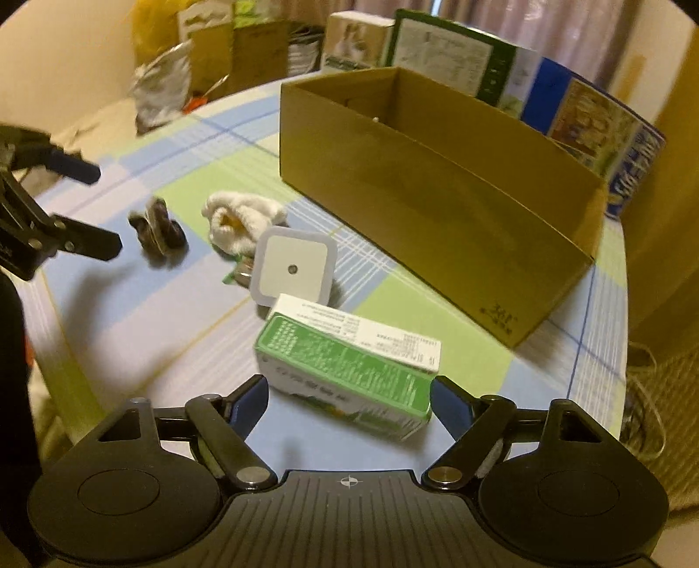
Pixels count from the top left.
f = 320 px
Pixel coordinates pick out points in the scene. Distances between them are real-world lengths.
### Please compute the straight-line distance between the point at (172, 187) and the point at (459, 424).
40.8 centimetres

### how far apart the point at (259, 317) and the point at (214, 451)
20.8 centimetres

### Find the distance between the point at (421, 89) and the point at (264, 79).
109.3 centimetres

### Does the point at (172, 187) appear deeper in the image than the point at (264, 79)?
No

### Need the camera-distance difference: the point at (421, 89) minus the point at (612, 375).
10.0 centimetres

